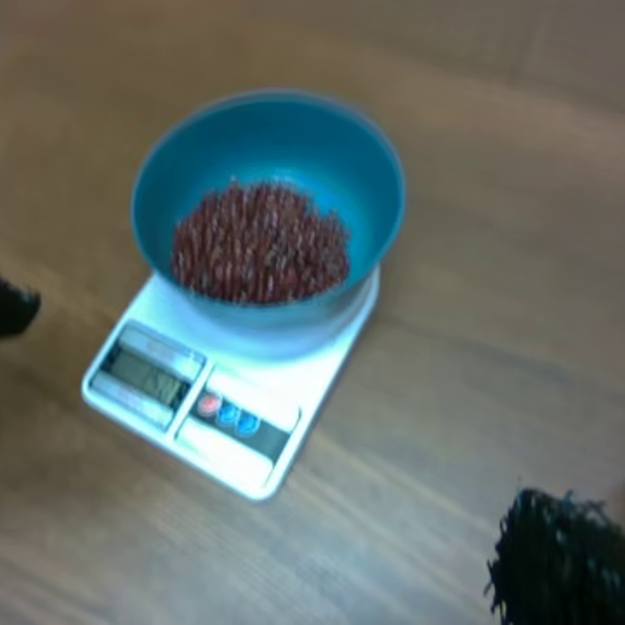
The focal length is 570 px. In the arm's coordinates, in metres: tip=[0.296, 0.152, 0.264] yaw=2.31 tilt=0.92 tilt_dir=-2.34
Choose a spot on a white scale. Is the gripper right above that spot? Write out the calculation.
White scale: pixel (214, 388)
Spot straight below the gripper: (275, 584)
Error right in the picture ≈ -0.037 m
Error up in the picture ≈ 0.119 m
Picture right, in the arm's axes = (cos(yaw), sin(yaw)) = (cos(2.31), sin(2.31)) = (-0.674, 0.739)
Picture up, in the arm's axes = (-sin(yaw), cos(yaw)) = (-0.739, -0.674)
Move = error right × picture right + error up × picture up = -0.037 × (-0.674, 0.739) + 0.119 × (-0.739, -0.674) = (-0.063, -0.108) m
Goal = tip + move = (0.296, 0.152) + (-0.063, -0.108) = (0.233, 0.044) m
Distance to move = √((-0.063)² + (-0.108)²) = 0.125 m
Lined up (within 0.02 m)? 0.125 ≥ 0.02, so no
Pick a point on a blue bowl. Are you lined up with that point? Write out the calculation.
Blue bowl: pixel (292, 138)
Spot straight below the gripper: (275, 584)
Error right in the picture ≈ 0.022 m
Error up in the picture ≈ 0.286 m
Picture right, in the arm's axes = (cos(yaw), sin(yaw)) = (cos(2.31), sin(2.31)) = (-0.674, 0.739)
Picture up, in the arm's axes = (-sin(yaw), cos(yaw)) = (-0.739, -0.674)
Move = error right × picture right + error up × picture up = 0.022 × (-0.674, 0.739) + 0.286 × (-0.739, -0.674) = (-0.226, -0.177) m
Goal = tip + move = (0.296, 0.152) + (-0.226, -0.177) = (0.070, -0.025) m
Distance to move = √((-0.226)² + (-0.177)²) = 0.287 m
Lined up (within 0.02 m)? 0.287 ≥ 0.02, so no
